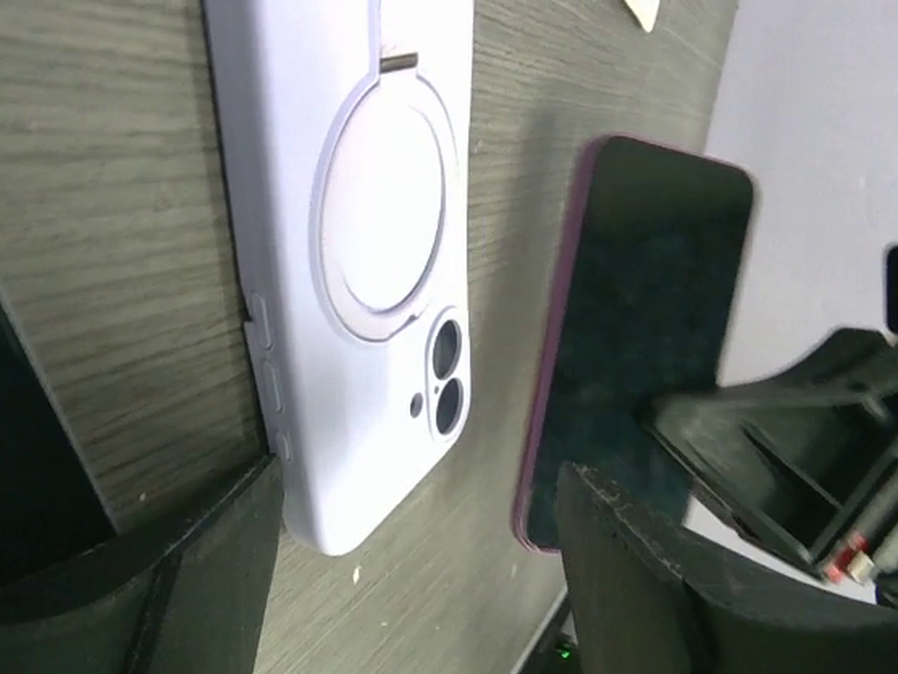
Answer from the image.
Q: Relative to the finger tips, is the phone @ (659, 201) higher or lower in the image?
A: higher
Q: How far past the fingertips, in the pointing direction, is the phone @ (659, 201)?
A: 11.9 cm
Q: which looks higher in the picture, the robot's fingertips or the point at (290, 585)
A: the robot's fingertips
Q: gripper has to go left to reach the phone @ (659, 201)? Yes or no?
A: no
